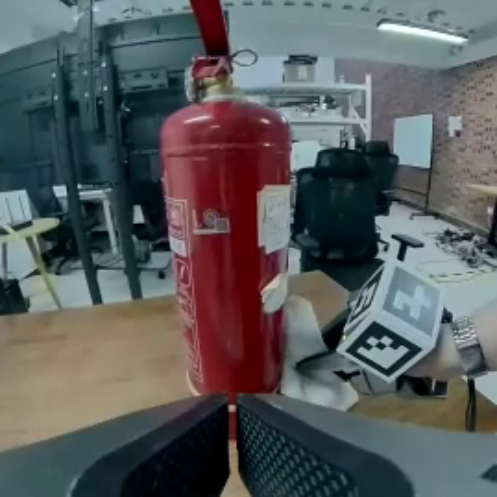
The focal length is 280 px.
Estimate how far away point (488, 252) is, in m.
2.450
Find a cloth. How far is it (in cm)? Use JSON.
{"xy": [305, 348], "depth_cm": 33.9}
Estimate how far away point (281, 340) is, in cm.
31.9
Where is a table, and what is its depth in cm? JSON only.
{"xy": [19, 375], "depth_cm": 42.5}
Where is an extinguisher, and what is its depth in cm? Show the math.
Position in the image: (224, 244)
Endpoints: (161, 186), (290, 186)
Span in the image = 290 - 161 = 129 px
Actual span ≈ 11.8 cm
Depth = focal length · actual span / span in the image = 280 · 11.8 / 129 = 25.6 cm
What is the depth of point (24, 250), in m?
2.282
